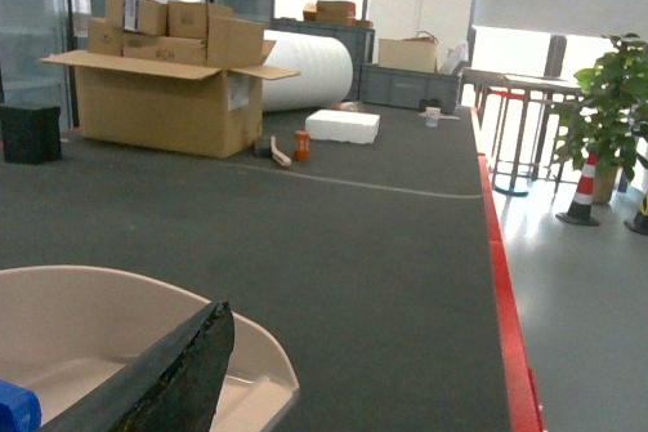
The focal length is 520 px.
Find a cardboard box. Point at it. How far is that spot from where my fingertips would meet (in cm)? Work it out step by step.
Where the fingertips would meet: at (427, 328), depth ≈ 10.1 cm
Cardboard box: at (133, 12), depth ≈ 145.9 cm
Forward = object depth - fingertip depth = 145.9 - 10.1 = 135.8 cm
Right of the fingertips ≈ -71.6 cm
Down from the fingertips ≈ -59.0 cm
Total distance = √(forward² + right² + down²) = √(135.8² + (-71.6)² + (-59.0)²) = 164.5 cm
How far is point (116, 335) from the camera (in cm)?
27.7
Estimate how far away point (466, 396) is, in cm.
58.4
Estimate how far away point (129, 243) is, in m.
0.882
